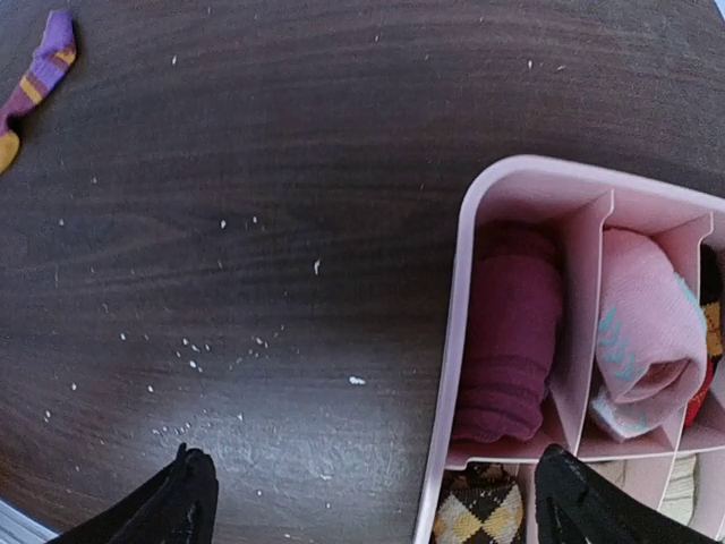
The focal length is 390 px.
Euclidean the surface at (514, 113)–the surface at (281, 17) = 0.184 m.
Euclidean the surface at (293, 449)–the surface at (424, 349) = 0.098 m.
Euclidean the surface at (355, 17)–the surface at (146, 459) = 0.349 m.
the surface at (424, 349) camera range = 0.210 m.
